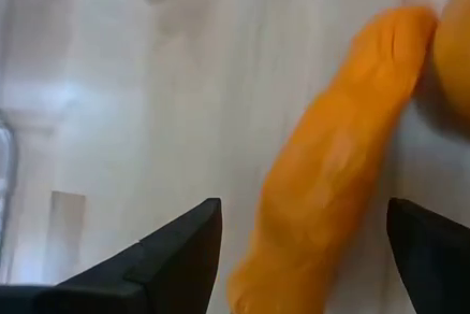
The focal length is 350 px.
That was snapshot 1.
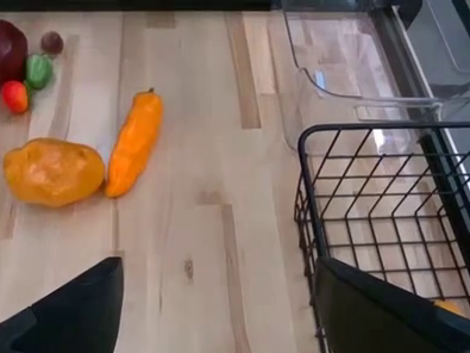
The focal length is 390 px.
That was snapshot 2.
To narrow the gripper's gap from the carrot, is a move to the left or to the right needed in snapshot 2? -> left
